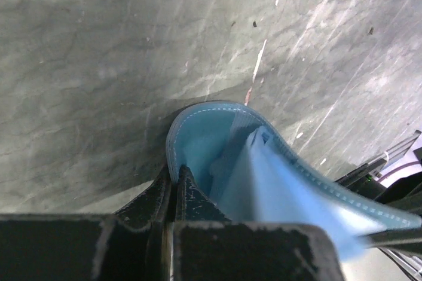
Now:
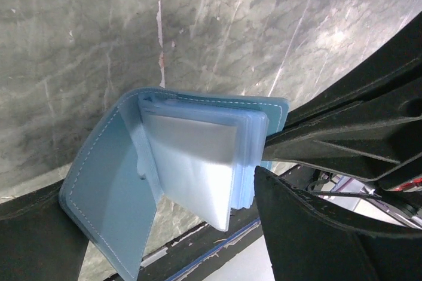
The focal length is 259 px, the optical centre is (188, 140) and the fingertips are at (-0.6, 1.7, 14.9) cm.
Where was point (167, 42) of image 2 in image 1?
[258, 78]
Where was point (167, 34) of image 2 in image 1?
[261, 70]
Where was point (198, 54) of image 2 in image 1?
[278, 91]
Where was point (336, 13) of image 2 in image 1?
[388, 60]
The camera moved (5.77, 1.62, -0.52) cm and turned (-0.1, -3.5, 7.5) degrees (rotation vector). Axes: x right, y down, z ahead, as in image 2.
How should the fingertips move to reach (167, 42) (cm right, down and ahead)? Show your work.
Same point in image 1: (258, 78)
Lens distortion: small
Without the rotation = (258, 78) rotated by (0.1, 3.5, -7.5) degrees = (266, 67)
Shift in x = 266 - 167 = 99 px
Pixels from centre = 266 - 188 = 78 px
Depth = (focal length * move right - pixels from centre * move ahead) / shift = (259 * 5.77 - 78 * (-0.52)) / 99 = (1494.43 - (-40.56)) / 99 = 1534.99 / 99 = 15.5 cm
Right of the camera = (x - centre x) * depth / focal length = (167 - 188) * 15.5 / 259 = -1.3 cm
Down from the camera = (y - centre y) * depth / focal length = (42 - 140) * 15.5 / 259 = -5.9 cm
Offset = (right, down, depth) - fingertips = (-1.3, -5.9, 15.5) - (-0.6, 1.7, 14.9) = (-0.7, -7.6, 0.6) cm
Would the fingertips close on that exact spot? no
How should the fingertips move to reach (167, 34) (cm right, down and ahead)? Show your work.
Same point in image 1: (261, 70)
Lens distortion: small
Without the rotation = (261, 70) rotated by (0.1, 3.5, -7.5) degrees = (268, 58)
Shift in x = 268 - 167 = 101 px
Pixels from centre = 268 - 188 = 80 px
Depth = (focal length * move right - pixels from centre * move ahead) / shift = (259 * 5.77 - 80 * (-0.52)) / 101 = (1494.43 - (-41.6)) / 101 = 1536.03 / 101 = 15.2 cm
Right of the camera = (x - centre x) * depth / focal length = (167 - 188) * 15.2 / 259 = -1.2 cm
Down from the camera = (y - centre y) * depth / focal length = (34 - 140) * 15.2 / 259 = -6.2 cm
Offset = (right, down, depth) - fingertips = (-1.2, -6.2, 15.2) - (-0.6, 1.7, 14.9) = (-0.6, -7.9, 0.3) cm
Would the fingertips close on that exact spot? no
